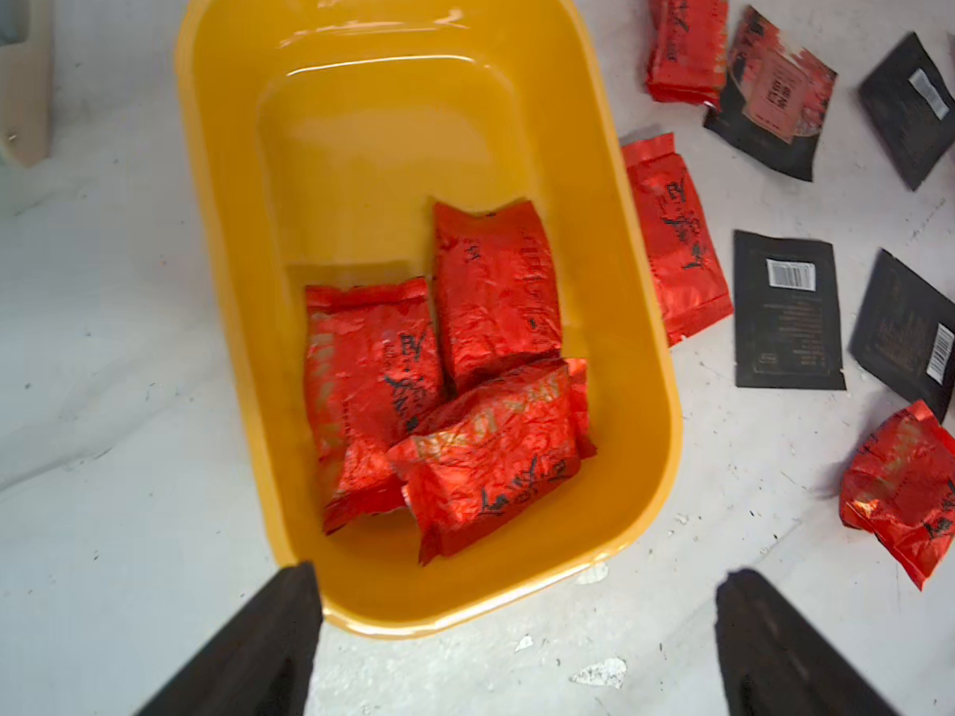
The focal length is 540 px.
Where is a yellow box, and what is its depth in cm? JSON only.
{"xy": [390, 80], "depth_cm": 27.2}
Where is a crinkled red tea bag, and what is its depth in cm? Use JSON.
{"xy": [911, 488], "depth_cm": 31.2}
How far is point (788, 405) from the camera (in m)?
0.330
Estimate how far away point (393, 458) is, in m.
0.213
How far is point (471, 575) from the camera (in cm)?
21.5
